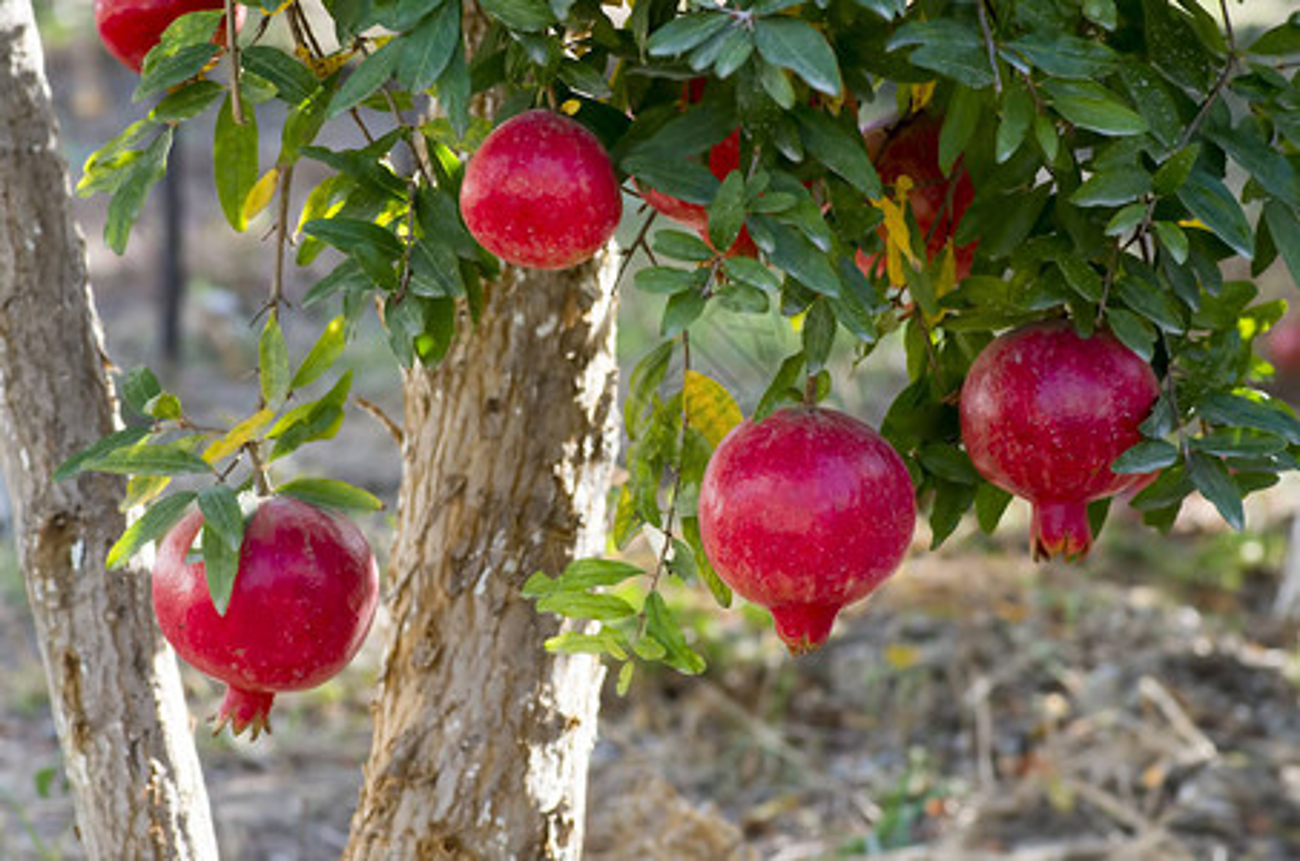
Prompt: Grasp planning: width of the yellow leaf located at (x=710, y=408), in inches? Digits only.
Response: 0.9

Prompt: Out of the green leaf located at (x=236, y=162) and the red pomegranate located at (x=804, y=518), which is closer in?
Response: red pomegranate

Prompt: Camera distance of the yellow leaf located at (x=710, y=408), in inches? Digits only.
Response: 42.7

